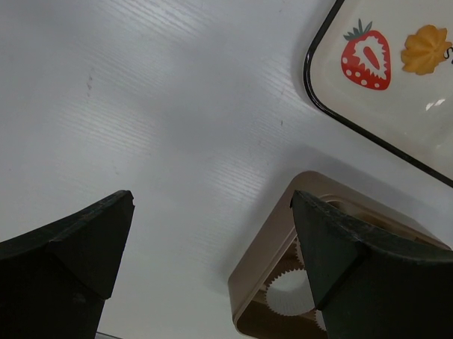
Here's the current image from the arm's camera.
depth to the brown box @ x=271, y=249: 30 centimeters
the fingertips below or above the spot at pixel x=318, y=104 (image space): below
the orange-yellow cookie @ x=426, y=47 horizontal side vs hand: right
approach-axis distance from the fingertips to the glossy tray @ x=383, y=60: 16 centimeters
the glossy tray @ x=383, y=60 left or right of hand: right
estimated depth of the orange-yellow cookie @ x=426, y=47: 27 centimeters
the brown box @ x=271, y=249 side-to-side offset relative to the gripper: right: 6 centimeters
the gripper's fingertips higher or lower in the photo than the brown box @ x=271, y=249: higher
